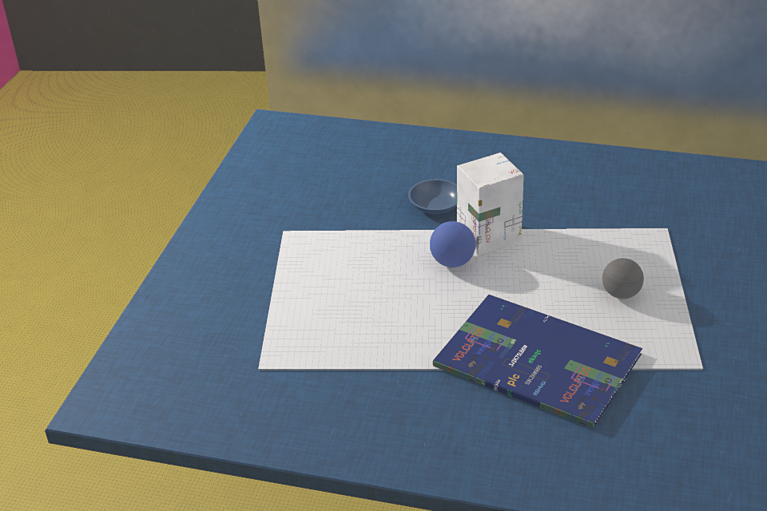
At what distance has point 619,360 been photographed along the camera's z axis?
1.525 meters

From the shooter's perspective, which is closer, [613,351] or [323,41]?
[613,351]

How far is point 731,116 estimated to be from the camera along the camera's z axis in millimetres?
1968

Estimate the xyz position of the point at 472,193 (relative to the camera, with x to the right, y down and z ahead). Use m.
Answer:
(0.127, -0.088, 1.678)

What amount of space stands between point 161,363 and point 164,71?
9.103ft

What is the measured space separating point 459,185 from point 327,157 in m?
0.326

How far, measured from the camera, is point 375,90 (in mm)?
2115

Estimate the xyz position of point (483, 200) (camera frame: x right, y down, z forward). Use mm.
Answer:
(142, -79, 1668)

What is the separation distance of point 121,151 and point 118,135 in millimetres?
102

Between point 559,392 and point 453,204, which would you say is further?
point 453,204

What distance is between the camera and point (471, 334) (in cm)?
157.7

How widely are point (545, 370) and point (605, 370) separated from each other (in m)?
0.076

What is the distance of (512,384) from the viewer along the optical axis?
4.915 feet

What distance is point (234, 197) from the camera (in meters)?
1.877

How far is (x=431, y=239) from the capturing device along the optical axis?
5.538 feet

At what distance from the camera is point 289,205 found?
1.853 meters

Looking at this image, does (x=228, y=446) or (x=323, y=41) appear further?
(x=323, y=41)

